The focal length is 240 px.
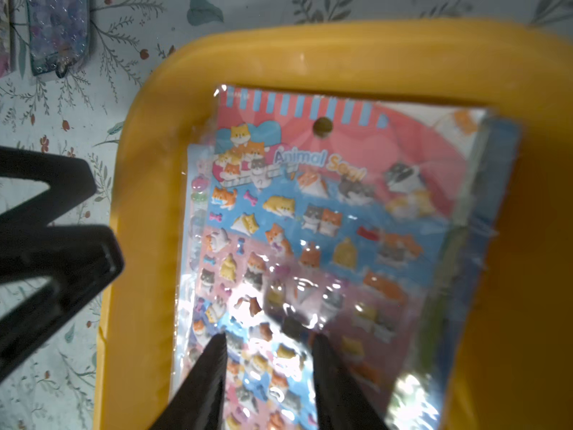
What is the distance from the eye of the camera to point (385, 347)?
92 mm

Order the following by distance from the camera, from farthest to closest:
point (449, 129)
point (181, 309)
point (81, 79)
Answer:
point (81, 79) → point (181, 309) → point (449, 129)

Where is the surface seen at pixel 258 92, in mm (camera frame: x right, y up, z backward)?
(-12, 47, -97)

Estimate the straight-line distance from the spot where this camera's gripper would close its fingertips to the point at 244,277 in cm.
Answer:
3.0

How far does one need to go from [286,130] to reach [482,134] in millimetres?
63

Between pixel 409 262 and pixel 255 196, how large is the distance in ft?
0.209

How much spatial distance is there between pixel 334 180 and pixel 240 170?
42 mm

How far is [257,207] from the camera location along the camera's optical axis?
0.346ft

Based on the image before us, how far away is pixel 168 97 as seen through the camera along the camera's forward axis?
9.6 centimetres

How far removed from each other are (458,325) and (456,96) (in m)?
0.073

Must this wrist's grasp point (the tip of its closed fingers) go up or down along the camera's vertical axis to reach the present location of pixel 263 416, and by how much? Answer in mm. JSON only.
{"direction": "down", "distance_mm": 37}

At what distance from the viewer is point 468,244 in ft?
0.286

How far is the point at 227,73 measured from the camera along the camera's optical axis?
92mm

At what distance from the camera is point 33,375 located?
0.254 meters

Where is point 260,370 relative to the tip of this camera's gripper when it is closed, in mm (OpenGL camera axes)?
(-7, -17, -14)

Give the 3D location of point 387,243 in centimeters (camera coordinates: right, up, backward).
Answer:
(3.6, -0.9, -8.9)

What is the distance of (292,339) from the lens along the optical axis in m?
0.104

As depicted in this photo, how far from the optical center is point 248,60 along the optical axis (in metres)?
0.083

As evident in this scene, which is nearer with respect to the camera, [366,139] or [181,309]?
[366,139]

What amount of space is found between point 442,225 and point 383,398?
0.065m

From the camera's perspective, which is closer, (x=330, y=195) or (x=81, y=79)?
(x=330, y=195)

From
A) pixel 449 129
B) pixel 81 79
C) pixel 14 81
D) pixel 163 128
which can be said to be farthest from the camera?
pixel 14 81

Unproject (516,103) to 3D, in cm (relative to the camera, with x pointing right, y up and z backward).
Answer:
(6.2, 2.8, -6.9)

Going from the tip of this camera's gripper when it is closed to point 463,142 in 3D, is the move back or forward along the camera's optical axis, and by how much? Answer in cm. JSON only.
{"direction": "back", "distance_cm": 1.8}

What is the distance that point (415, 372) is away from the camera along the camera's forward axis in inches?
3.73

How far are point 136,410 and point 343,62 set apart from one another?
18.5 cm
